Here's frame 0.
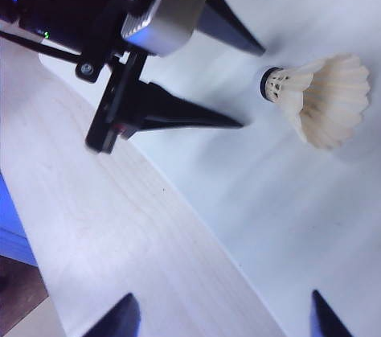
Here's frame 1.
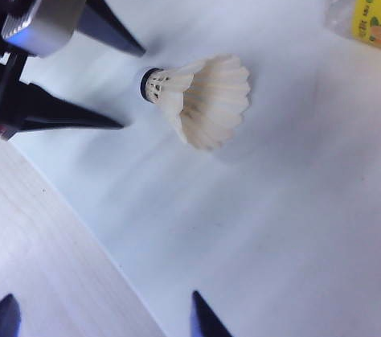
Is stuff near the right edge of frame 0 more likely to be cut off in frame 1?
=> no
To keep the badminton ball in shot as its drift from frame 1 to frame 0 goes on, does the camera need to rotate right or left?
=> right
